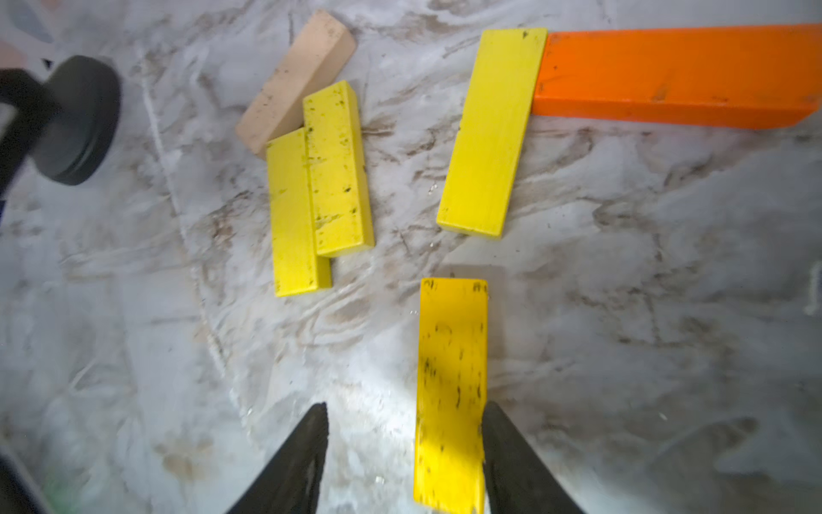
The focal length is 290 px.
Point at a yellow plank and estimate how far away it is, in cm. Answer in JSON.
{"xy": [485, 132], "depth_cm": 13.1}
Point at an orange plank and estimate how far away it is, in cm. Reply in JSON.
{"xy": [666, 75], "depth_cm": 11.1}
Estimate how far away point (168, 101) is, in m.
0.239
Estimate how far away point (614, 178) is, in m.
0.124
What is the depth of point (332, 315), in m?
0.164
